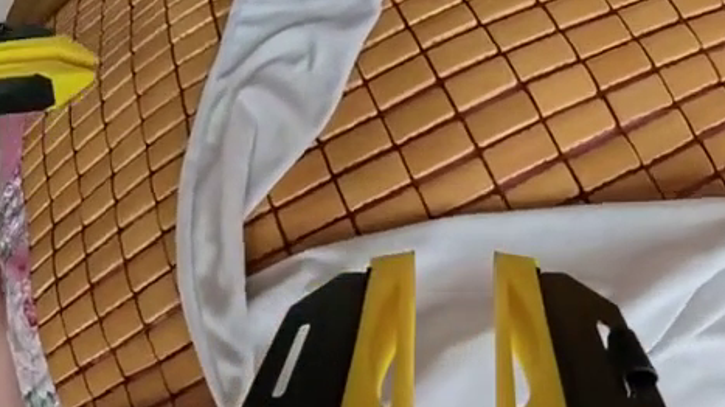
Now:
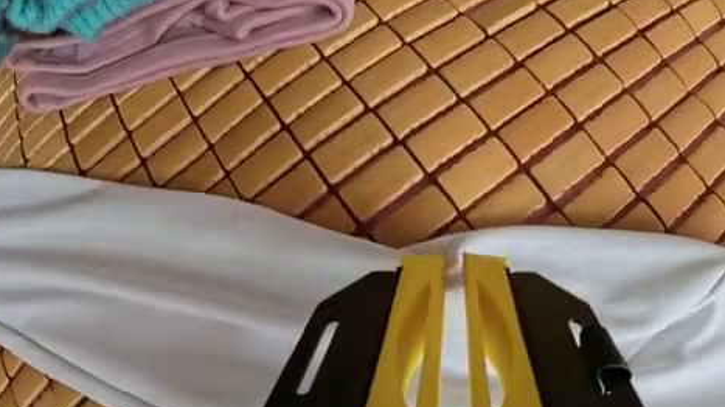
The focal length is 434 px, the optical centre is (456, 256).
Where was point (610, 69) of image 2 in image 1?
[692, 30]
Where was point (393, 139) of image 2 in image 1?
[497, 50]
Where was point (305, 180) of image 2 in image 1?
[417, 71]
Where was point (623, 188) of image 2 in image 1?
[684, 130]
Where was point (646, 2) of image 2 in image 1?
out of view
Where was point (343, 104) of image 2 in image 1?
[460, 18]
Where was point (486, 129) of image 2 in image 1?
[576, 57]
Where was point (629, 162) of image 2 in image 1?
[694, 109]
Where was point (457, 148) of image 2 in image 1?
[549, 67]
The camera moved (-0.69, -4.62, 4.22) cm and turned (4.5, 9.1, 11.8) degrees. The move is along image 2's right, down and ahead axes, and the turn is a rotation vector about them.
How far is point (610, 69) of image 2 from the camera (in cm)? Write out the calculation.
Same point in image 1: (692, 30)
Lens distortion: too large to triangulate
Estimated depth ≈ 24.7 cm
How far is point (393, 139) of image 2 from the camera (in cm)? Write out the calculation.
Same point in image 1: (497, 50)
Lens distortion: too large to triangulate
Estimated depth ≈ 23.2 cm
